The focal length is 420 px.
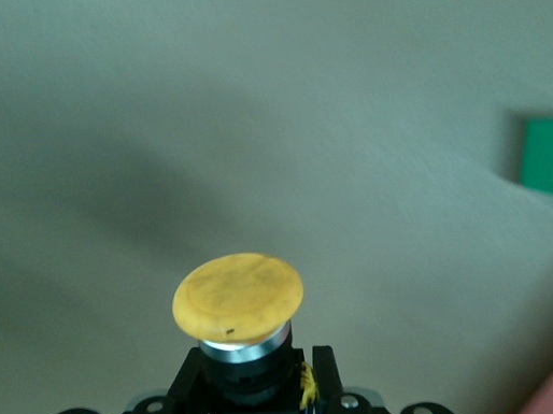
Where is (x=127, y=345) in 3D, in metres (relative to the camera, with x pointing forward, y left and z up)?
(0.340, 0.122, -0.114)

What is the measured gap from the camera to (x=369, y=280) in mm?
321

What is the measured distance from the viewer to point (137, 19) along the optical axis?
0.29m

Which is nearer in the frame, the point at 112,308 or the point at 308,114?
the point at 308,114

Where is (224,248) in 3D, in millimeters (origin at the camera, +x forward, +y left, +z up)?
(322, 40, -32)

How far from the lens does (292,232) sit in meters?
0.32

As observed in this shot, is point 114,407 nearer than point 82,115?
No

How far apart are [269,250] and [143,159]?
0.380 ft

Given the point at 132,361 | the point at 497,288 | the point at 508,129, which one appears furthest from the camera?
the point at 132,361

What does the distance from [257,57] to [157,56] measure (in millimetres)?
71

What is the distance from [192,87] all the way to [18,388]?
29.1 cm

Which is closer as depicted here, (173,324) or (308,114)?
(308,114)

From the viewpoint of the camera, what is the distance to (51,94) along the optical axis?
30.6 centimetres

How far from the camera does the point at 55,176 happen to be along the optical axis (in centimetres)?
31.7

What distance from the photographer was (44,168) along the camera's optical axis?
316 mm

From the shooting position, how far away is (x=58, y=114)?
30.9cm

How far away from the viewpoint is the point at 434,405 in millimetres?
108

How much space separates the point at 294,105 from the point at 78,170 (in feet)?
0.55

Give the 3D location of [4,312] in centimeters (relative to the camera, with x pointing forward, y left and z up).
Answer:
(34.0, 22.1, -8.6)

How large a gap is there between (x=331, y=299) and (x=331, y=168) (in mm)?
103

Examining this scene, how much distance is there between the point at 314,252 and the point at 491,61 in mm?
185

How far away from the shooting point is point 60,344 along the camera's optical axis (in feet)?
1.13

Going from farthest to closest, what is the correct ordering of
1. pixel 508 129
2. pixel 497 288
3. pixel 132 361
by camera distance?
pixel 132 361
pixel 497 288
pixel 508 129
